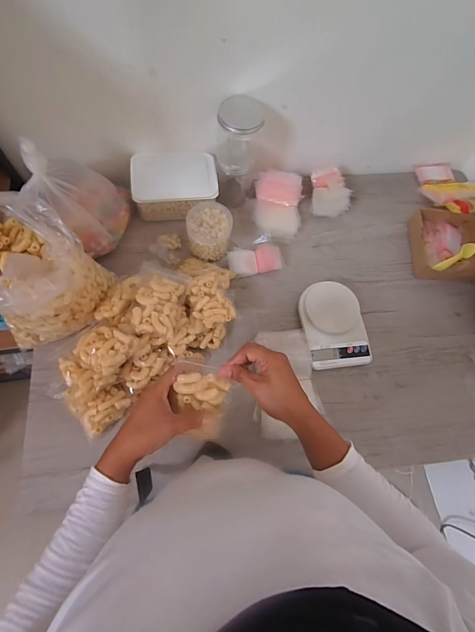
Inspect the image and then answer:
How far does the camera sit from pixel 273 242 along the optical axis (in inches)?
29.80

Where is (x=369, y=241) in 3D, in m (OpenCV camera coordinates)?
(0.313, -0.183, 0.810)

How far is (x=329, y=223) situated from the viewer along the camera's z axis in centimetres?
80.6

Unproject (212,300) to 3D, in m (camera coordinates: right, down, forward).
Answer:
(-0.050, -0.032, 0.646)

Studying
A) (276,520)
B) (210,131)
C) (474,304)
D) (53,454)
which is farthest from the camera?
(474,304)

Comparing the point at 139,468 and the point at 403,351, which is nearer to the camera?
the point at 139,468

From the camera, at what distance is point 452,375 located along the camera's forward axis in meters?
0.729

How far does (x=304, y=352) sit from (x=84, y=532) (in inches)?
18.28

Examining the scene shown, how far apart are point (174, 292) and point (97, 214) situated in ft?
0.744

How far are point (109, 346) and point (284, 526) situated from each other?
388 millimetres

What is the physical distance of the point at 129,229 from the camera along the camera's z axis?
29.76 inches

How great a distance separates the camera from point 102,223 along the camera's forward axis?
656mm

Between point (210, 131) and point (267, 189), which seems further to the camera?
point (267, 189)

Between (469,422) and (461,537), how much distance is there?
2.200ft

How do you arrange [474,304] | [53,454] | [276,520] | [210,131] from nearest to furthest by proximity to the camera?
[276,520] → [53,454] → [210,131] → [474,304]

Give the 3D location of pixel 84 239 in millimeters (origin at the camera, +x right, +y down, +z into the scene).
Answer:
(-305, -154, 647)

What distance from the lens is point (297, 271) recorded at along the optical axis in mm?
767

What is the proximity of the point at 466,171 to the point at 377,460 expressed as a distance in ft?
2.548

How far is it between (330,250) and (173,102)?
18.13 inches

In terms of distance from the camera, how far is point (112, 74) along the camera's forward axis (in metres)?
0.585

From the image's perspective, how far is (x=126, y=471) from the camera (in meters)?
0.399

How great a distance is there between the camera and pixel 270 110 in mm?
652

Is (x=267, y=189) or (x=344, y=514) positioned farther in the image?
(x=267, y=189)
